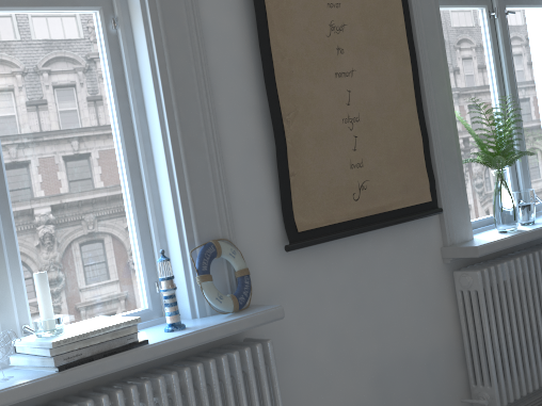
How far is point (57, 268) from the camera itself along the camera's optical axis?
2.77 m

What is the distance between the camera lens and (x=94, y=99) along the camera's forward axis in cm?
288

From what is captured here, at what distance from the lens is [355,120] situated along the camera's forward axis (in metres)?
3.33

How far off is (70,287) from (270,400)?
675 millimetres

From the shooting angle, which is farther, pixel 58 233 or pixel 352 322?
pixel 352 322

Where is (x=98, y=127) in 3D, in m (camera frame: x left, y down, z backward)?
(0.51, -0.23, -2.88)

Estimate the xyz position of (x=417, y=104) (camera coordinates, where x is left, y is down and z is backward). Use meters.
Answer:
(-0.56, -0.37, -3.55)

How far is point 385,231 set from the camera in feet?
11.3

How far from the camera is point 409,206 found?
3477mm

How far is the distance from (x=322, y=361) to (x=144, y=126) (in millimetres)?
995

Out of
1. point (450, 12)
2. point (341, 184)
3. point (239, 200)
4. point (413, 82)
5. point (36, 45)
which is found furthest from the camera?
point (450, 12)

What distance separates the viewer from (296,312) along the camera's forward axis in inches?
124

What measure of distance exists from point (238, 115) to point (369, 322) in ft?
2.94

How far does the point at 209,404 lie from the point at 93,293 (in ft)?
1.54

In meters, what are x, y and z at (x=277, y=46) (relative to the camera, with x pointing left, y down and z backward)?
(-0.02, -0.52, -3.12)

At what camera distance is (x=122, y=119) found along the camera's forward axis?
2.90 meters

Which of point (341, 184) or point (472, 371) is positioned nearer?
point (341, 184)

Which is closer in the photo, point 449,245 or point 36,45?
point 36,45

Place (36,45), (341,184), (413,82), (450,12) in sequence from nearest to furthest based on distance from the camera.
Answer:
(36,45) < (341,184) < (413,82) < (450,12)

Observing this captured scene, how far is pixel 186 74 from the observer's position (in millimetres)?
2914

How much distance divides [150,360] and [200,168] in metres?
0.63

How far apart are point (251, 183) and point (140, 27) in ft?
1.97

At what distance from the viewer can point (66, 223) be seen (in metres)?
2.80
